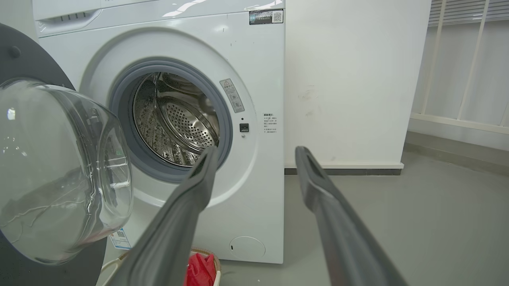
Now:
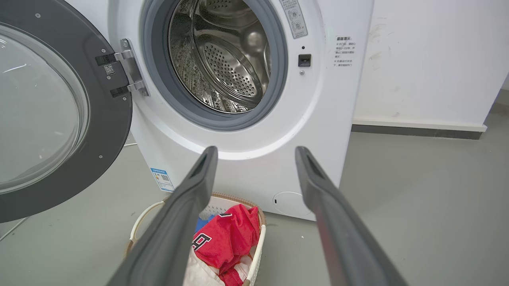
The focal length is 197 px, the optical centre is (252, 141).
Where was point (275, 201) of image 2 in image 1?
[231, 247]
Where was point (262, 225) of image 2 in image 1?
[217, 272]
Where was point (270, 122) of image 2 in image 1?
[221, 174]
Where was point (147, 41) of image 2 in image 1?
[114, 109]
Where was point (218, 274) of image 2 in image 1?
out of view
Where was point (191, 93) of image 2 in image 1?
[151, 149]
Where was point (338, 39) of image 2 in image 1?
[264, 115]
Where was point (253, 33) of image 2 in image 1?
[208, 99]
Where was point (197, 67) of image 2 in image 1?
[159, 123]
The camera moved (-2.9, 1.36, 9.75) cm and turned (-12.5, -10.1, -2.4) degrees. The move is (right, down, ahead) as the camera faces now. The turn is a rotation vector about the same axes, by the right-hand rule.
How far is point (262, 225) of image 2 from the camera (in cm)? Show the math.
In image 1: (217, 272)
Lens distortion: small
With the camera's turn undone = (217, 272) rotated by (12.5, 10.1, 2.4) degrees = (250, 215)
Disparity in x = 250 - 262 = -12 px
Pixels from centre = 250 - 252 = -2 px
Depth = (focal length * move right - pixels from centre * move ahead) / disparity = (197 * (-2.9) - (-2) * 9.75) / (-12) = (-571.3 - (-19.5)) / (-12) = -551.8 / (-12) = 46.0 cm
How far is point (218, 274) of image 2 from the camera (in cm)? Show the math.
In image 1: out of view, so can't triangulate
Depth ≈ 44.4 cm
